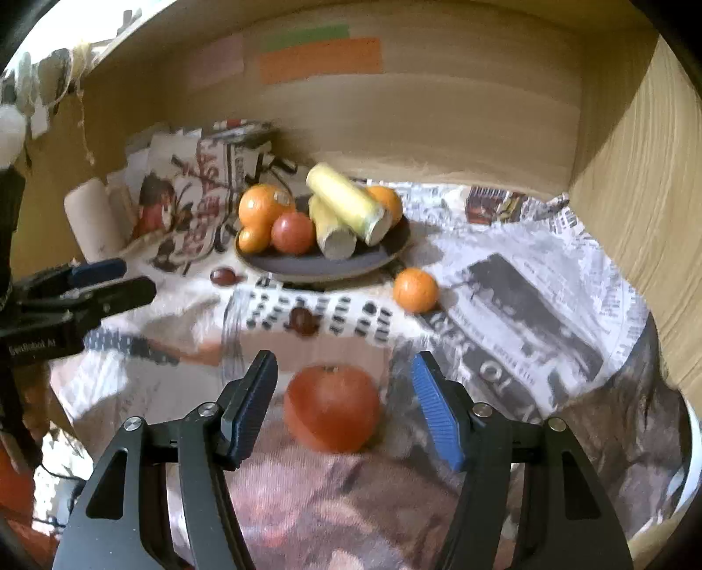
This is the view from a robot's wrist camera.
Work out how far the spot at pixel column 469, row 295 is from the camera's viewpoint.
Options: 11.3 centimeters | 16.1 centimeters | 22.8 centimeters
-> 22.8 centimeters
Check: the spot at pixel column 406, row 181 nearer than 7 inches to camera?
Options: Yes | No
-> No
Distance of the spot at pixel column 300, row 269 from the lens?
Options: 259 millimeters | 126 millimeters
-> 259 millimeters
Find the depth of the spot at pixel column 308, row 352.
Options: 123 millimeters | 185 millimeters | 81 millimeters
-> 185 millimeters
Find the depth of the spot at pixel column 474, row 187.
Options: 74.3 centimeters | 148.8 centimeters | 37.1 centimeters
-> 37.1 centimeters
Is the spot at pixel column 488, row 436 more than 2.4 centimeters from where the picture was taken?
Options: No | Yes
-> Yes
